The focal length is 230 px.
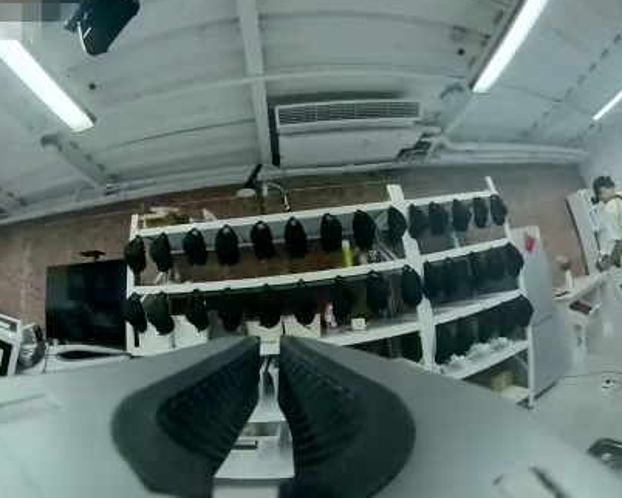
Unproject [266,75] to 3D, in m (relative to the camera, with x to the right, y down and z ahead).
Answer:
(-0.253, -1.121, 1.242)

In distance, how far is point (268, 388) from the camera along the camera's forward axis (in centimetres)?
141.9

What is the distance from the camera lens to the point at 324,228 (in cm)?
151.9

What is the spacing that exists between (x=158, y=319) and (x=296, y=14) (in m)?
2.103

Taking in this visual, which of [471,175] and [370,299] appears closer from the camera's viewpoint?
[370,299]

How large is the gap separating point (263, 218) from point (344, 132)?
105.1 centimetres

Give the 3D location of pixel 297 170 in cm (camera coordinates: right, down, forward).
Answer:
(-11.7, -76.6, 220.2)

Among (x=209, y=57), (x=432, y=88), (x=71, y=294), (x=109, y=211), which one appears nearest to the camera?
(x=209, y=57)

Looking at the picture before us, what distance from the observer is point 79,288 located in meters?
1.412

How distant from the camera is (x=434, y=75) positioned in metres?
1.462

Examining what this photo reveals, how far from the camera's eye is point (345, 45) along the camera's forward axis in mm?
1304

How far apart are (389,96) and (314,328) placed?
206.2cm

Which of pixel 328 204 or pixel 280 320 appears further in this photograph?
pixel 328 204

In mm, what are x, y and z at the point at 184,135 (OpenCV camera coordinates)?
(-1193, -1090, 1861)

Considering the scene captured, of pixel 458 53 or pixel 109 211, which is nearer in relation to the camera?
pixel 458 53

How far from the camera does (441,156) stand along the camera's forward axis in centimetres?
228.6

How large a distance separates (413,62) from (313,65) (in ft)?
2.747

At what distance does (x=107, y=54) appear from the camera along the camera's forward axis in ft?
2.811

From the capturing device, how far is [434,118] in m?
2.240

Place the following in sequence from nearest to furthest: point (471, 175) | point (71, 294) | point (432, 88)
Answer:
1. point (71, 294)
2. point (432, 88)
3. point (471, 175)

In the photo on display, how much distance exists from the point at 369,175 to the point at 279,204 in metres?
1.026

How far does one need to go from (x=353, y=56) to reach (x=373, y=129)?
0.647m

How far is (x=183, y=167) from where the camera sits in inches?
93.07
